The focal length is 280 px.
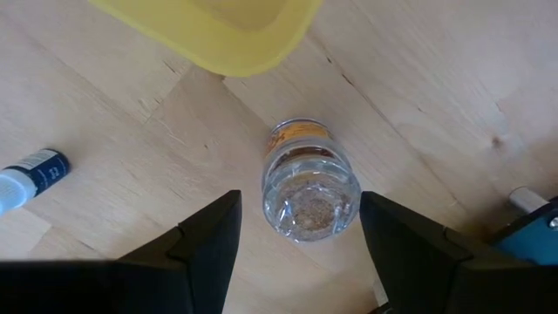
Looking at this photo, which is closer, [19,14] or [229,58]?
[229,58]

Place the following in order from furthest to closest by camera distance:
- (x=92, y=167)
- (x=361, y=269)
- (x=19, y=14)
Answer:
(x=361, y=269) > (x=92, y=167) > (x=19, y=14)

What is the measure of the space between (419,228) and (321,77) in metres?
0.090

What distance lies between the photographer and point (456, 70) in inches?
5.55

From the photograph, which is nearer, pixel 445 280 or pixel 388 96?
pixel 445 280

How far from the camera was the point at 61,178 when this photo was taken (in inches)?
6.11

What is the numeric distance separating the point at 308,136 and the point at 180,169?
0.257 feet

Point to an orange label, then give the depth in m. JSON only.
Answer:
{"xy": [299, 131], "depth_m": 0.135}

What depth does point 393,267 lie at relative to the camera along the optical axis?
8.2cm

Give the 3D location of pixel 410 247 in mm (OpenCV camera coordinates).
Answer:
(34, 24, 74)

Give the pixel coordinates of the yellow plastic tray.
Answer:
(217,31)

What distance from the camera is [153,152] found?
6.18 inches

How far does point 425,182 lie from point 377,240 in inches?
3.74

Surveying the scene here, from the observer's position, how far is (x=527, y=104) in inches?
5.83

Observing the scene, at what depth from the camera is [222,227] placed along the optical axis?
0.259 ft

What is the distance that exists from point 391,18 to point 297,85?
53 millimetres

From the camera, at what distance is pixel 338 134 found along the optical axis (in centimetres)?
15.4

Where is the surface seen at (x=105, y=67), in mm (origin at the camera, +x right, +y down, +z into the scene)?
(-85, -43, 138)

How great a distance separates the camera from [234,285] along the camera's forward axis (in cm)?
20.0
